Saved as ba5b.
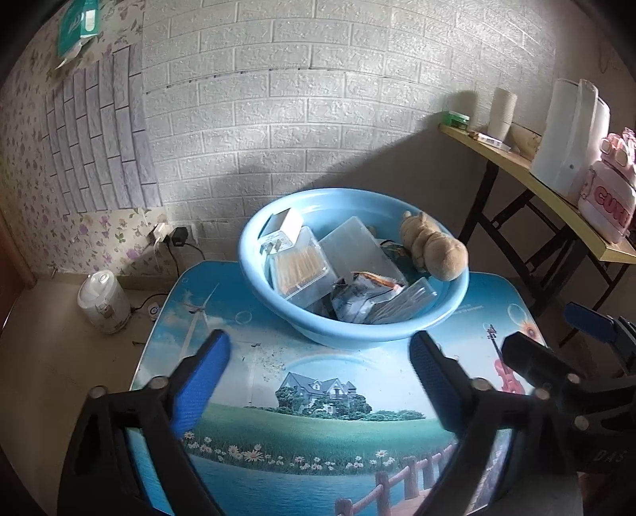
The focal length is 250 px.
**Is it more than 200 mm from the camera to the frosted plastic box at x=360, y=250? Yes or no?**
Yes.

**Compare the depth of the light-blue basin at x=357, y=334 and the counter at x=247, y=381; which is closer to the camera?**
light-blue basin

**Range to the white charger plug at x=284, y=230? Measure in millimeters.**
252

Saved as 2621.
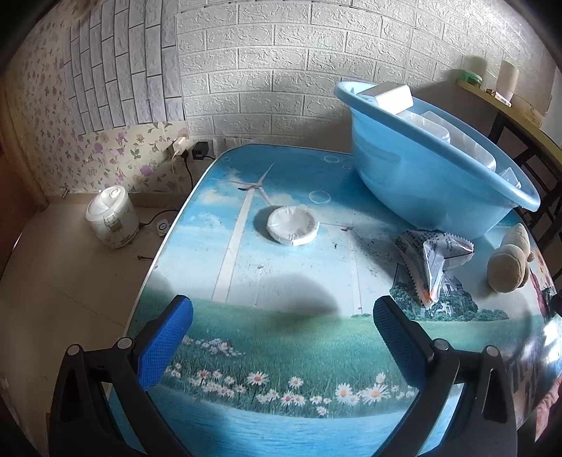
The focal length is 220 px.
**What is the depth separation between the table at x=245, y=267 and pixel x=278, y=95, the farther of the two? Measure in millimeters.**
396

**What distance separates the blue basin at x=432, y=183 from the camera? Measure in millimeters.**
121

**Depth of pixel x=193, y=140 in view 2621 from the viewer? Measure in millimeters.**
664

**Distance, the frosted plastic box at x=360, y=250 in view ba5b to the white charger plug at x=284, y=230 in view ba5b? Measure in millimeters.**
83

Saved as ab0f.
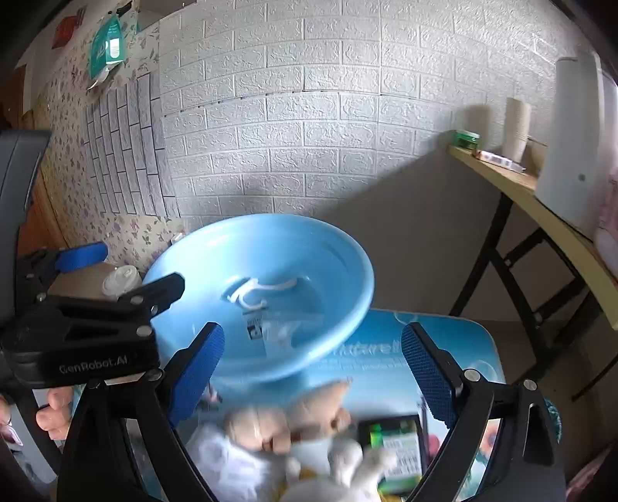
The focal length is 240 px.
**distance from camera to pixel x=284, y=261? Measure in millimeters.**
346

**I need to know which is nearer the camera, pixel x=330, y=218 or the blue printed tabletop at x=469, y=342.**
blue printed tabletop at x=469, y=342

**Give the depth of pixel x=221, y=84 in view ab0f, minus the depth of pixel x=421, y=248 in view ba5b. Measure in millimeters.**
262

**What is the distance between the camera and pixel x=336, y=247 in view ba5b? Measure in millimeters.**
279

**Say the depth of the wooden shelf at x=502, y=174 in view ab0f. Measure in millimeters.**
268

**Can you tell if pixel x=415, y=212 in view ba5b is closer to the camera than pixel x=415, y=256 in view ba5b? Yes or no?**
No.

